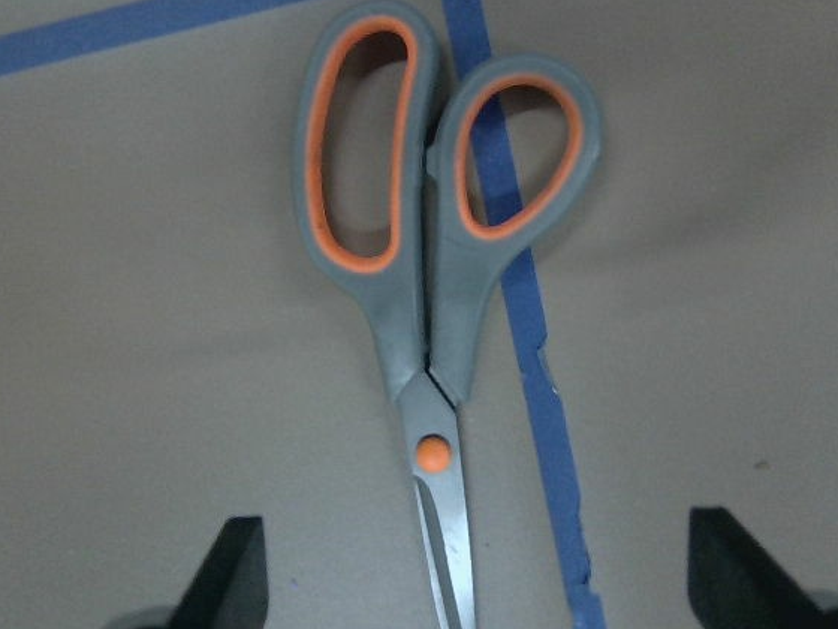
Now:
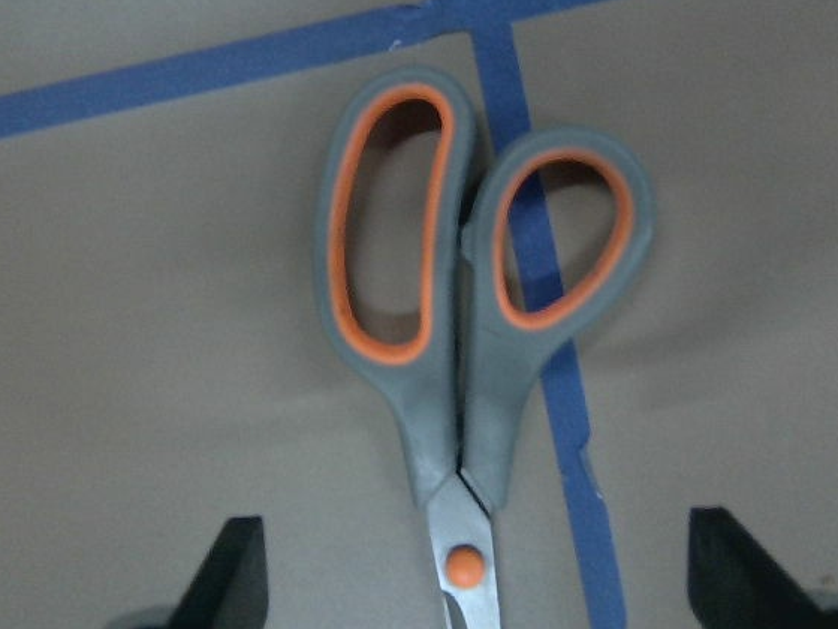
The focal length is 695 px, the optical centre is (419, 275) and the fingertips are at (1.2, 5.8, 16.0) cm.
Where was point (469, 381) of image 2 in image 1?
[434, 288]
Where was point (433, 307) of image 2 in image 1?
[401, 221]
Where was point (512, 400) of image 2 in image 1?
[474, 305]
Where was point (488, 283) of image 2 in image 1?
[451, 198]
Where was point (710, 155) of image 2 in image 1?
[653, 79]
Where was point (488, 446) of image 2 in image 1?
[452, 346]
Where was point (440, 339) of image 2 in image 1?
[408, 251]
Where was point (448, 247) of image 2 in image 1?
[414, 166]
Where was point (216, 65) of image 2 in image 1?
[201, 2]
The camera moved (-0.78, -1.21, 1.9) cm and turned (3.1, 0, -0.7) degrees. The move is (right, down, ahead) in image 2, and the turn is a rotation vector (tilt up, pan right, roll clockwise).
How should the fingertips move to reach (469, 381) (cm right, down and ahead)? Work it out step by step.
In image 1: (434, 288)
Lens distortion: small
Without the rotation = (434, 288) rotated by (-3.1, 0, 0.7) degrees = (434, 326)
Shift in y = 326 - 381 = -55 px
Pixels from centre = 326 - 275 = 51 px
Depth = (focal length * move down - pixels from centre * move ahead) / shift = (695 * (-1.21) - 51 * 1.9) / (-55) = (-840.95 - 96.9) / (-55) = -937.85 / (-55) = 17.1 cm
Right of the camera = (x - centre x) * depth / focal length = (469 - 419) * 17.1 / 695 = 1.2 cm
Down from the camera = (y - centre y) * depth / focal length = (381 - 275) * 17.1 / 695 = 2.6 cm
From the fingertips = (right, down, depth) - fingertips = (1.2, 2.6, 17.1) - (1.2, 5.8, 16.0) = (0.0, -3.2, 1.1) cm
Between the fingers? no
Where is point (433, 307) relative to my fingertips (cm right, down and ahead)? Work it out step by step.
In image 1: (401, 221)
Lens distortion: small
Without the rotation = (401, 221) rotated by (-3.1, 0, 0.7) degrees = (401, 258)
Shift in y = 258 - 307 = -49 px
Pixels from centre = 258 - 275 = -17 px
Depth = (focal length * move down - pixels from centre * move ahead) / shift = (695 * (-1.21) - (-17) * 1.9) / (-49) = (-840.95 - (-32.3)) / (-49) = -808.65 / (-49) = 16.5 cm
Right of the camera = (x - centre x) * depth / focal length = (433 - 419) * 16.5 / 695 = 0.3 cm
Down from the camera = (y - centre y) * depth / focal length = (307 - 275) * 16.5 / 695 = 0.8 cm
From the fingertips = (right, down, depth) - fingertips = (0.3, 0.8, 16.5) - (1.2, 5.8, 16.0) = (-0.9, -5.0, 0.5) cm
Between the fingers? no
